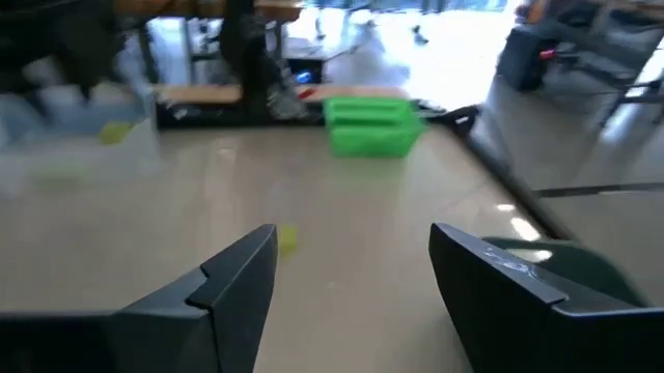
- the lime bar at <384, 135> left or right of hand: right
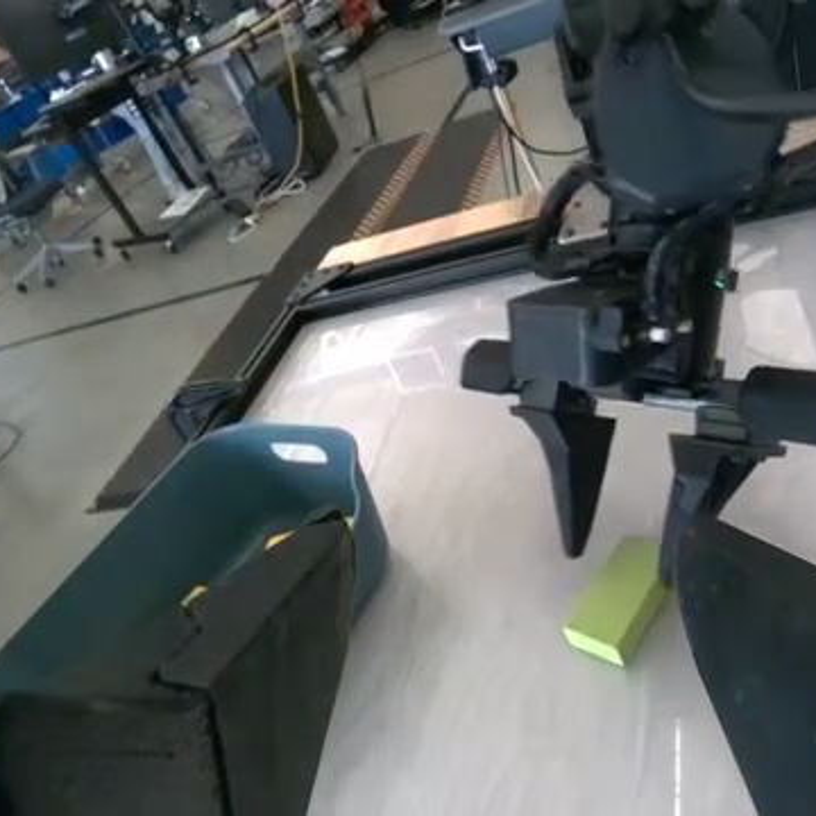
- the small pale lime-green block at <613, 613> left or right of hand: right
